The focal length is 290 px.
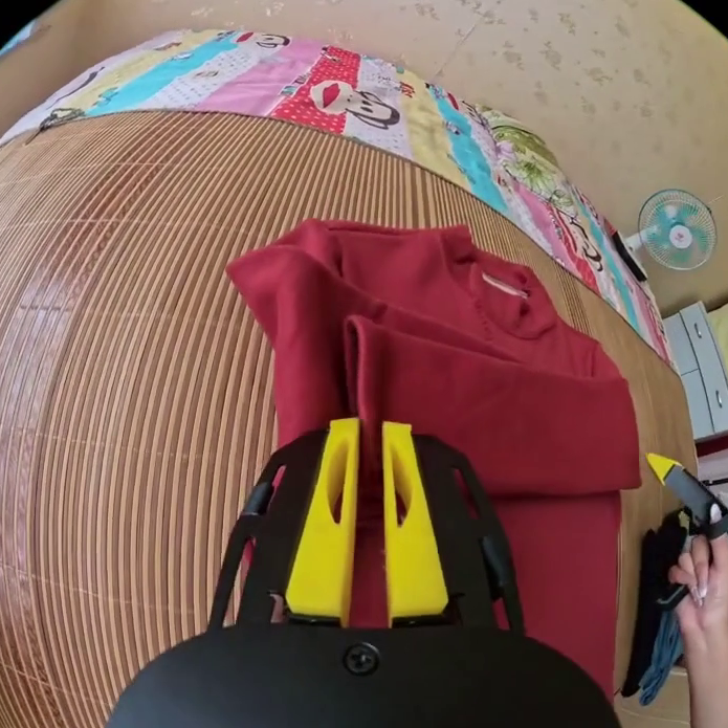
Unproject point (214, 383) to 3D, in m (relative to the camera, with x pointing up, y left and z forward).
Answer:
(-0.010, 0.101, 0.186)

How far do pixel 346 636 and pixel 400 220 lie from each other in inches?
14.68

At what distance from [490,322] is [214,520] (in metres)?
0.313

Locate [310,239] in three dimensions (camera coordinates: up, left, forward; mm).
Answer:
(108, 45, 245)

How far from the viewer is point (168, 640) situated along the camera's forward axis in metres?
0.104

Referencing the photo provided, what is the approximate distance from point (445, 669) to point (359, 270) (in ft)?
0.872

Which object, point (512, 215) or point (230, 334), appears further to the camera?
point (512, 215)

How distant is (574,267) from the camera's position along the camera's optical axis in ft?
1.893

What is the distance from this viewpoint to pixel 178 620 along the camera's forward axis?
0.372ft

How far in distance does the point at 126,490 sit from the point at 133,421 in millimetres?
44

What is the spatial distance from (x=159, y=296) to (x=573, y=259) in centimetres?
80.1

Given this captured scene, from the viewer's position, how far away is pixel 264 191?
0.905 feet

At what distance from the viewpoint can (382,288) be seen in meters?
0.264

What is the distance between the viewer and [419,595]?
54 millimetres

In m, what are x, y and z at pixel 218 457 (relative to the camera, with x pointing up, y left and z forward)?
(-0.055, 0.093, 0.168)

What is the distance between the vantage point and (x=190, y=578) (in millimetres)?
129

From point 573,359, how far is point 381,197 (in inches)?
13.11

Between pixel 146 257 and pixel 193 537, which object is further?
pixel 146 257

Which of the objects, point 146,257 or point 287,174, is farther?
point 287,174

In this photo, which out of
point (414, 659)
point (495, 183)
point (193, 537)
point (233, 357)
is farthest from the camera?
point (495, 183)

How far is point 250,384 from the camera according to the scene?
0.195m

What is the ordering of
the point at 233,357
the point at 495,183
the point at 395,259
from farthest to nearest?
1. the point at 495,183
2. the point at 395,259
3. the point at 233,357

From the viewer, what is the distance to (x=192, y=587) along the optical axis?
127mm
